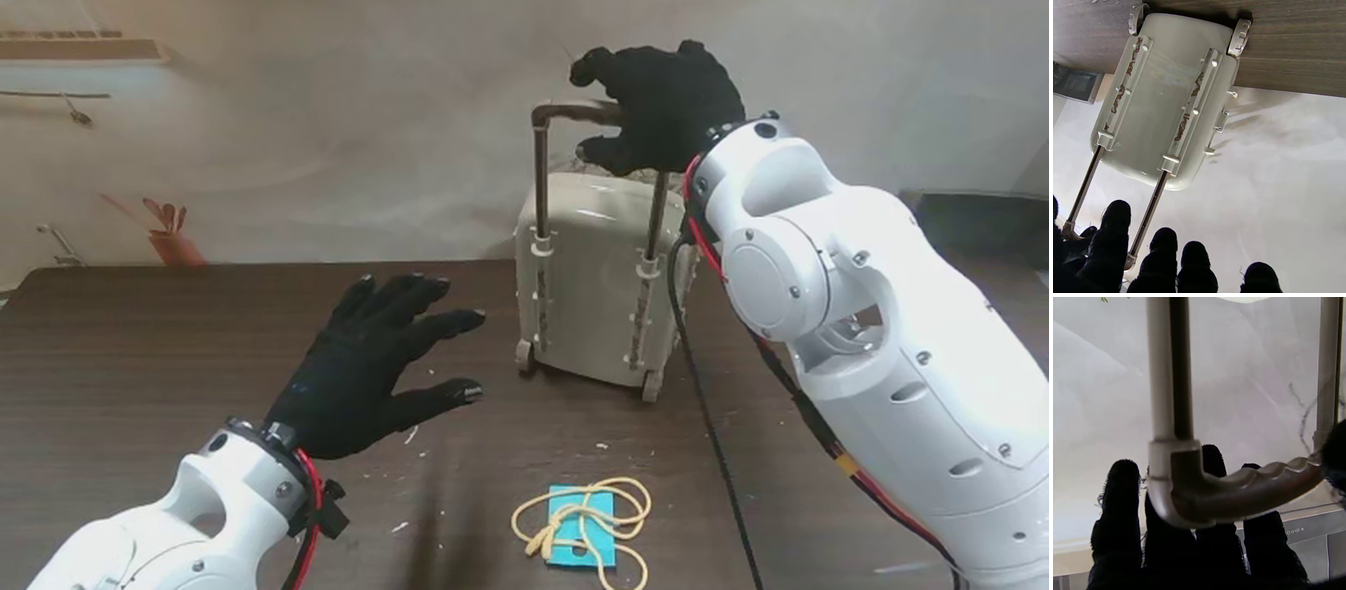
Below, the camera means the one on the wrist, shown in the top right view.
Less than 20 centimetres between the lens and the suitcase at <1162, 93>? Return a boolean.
false
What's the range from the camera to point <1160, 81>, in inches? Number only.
11.9
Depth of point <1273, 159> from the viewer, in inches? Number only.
18.9
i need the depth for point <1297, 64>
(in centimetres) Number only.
42.3
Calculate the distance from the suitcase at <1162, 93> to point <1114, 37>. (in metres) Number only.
0.351
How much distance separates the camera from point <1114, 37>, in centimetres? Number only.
53.6
